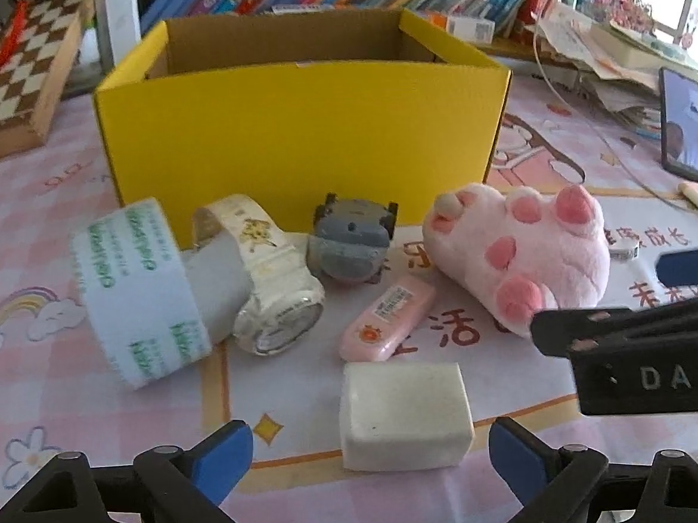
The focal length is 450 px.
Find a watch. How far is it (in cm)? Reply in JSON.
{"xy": [268, 279], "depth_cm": 18.6}
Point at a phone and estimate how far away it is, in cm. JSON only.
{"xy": [683, 124], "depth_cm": 44.9}
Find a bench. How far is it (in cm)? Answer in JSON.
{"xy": [2, 240], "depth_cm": 27.1}
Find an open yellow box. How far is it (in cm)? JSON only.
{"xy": [300, 140], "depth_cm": 23.7}
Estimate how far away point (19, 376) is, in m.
0.20
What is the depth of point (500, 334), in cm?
25.1
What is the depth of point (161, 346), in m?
0.17
